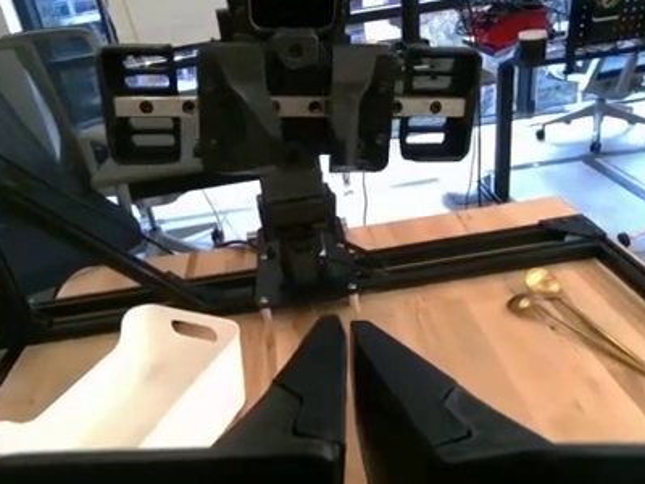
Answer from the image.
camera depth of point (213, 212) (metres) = 2.747
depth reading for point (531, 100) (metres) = 3.596
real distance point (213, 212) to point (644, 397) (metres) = 2.461
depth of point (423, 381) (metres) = 0.076
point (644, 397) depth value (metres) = 0.459
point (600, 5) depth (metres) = 1.952
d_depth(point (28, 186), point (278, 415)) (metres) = 0.519
